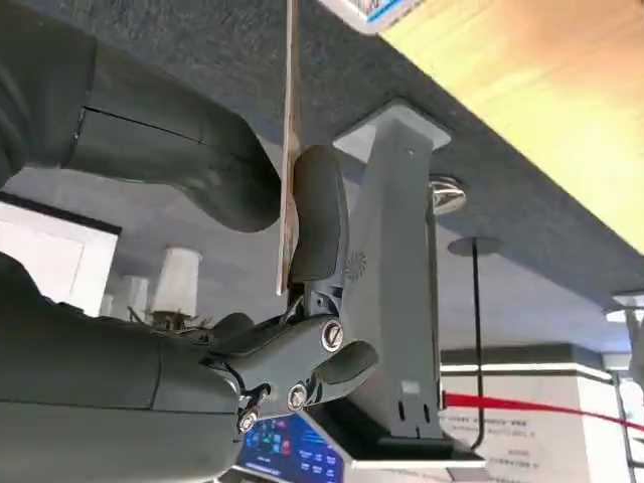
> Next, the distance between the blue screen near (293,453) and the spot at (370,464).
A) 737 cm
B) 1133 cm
A
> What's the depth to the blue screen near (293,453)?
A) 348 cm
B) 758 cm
B
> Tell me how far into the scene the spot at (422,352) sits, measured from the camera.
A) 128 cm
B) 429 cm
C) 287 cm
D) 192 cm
A
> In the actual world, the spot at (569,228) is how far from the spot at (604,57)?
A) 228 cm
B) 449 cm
A
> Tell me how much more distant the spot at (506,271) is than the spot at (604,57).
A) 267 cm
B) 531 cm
A
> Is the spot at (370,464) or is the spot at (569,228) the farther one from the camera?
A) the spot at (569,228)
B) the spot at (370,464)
A
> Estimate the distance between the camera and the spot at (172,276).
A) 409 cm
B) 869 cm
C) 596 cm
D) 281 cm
D
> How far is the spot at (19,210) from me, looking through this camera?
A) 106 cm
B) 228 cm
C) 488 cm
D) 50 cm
B
